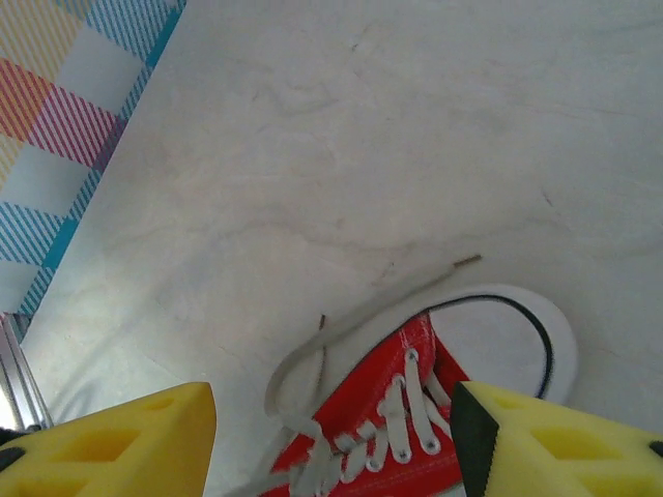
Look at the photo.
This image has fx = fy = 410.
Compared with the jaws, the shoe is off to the right.
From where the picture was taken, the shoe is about 21 centimetres away.
